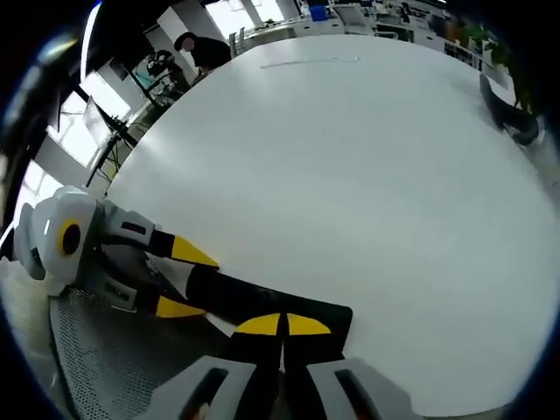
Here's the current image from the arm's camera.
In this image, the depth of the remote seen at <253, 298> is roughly 14.0 cm.
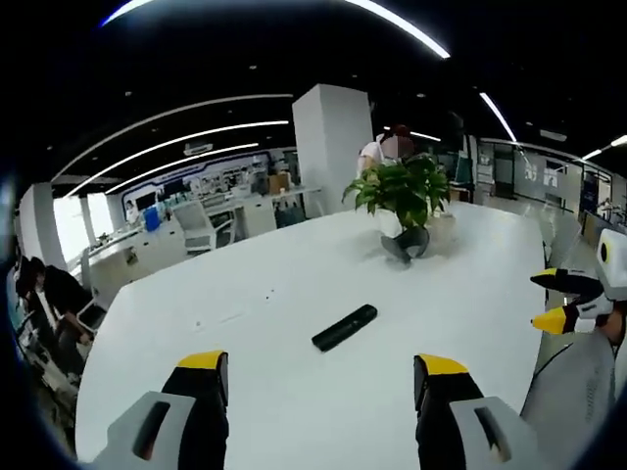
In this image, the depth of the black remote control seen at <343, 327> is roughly 38.2 cm.
